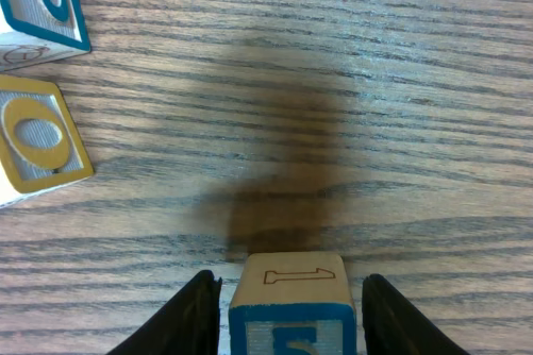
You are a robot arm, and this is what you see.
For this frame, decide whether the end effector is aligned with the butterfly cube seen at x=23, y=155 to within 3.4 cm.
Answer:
No.
